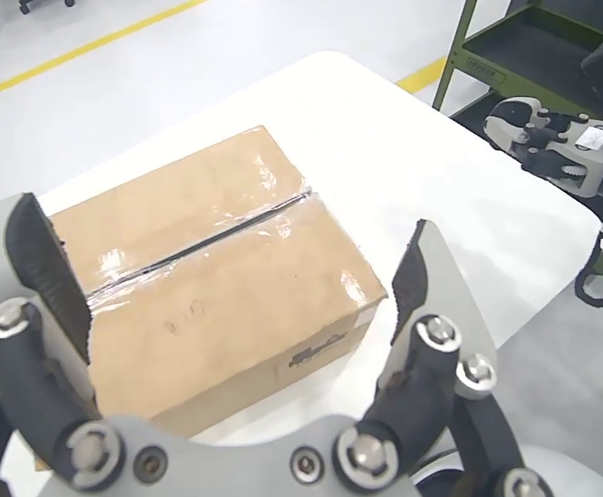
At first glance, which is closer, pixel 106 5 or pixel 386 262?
pixel 386 262

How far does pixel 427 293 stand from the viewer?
10.4 cm

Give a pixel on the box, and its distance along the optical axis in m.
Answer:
(223,287), 0.325 m

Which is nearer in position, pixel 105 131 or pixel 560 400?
pixel 560 400

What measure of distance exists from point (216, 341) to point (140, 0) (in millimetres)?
2589

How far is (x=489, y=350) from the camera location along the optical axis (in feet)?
0.314

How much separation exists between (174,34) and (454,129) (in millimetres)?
1840

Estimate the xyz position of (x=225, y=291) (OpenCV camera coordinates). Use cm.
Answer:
(-6.6, 3.8, 32.4)

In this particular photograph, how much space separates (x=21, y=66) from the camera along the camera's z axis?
1.740 metres

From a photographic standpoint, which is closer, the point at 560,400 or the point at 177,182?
the point at 177,182

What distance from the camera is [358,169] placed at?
23.58 inches

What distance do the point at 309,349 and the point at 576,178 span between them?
0.282 m

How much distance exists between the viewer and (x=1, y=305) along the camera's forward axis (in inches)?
2.91

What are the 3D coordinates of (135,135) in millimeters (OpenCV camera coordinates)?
(-719, -491, 1479)

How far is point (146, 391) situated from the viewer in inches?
11.16

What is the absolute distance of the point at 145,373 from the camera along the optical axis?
0.952 ft

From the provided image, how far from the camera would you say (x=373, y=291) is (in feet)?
1.064

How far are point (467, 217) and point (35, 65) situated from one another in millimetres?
2324
